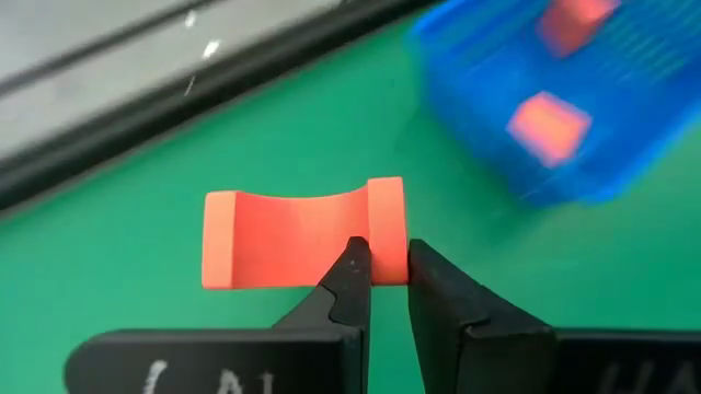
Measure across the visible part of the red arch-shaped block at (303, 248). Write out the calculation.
Real size ≈ 3.0 cm
Opposite edges: (302, 197), (305, 286)
Apparent size = sqrt((305 - 302)^2 + (286 - 197)^2) = 89 px
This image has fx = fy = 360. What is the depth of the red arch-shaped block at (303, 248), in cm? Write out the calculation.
Distance from the camera = focal length * real size / apparent size = 360 * 3.0 / 89 = 12.1 cm
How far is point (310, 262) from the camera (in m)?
0.120
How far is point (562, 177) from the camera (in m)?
0.154
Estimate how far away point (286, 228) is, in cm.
12.3
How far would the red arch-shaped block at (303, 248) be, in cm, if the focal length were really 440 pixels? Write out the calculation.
Distance from the camera = focal length * real size / apparent size = 440 * 3.0 / 89 = 14.8 cm
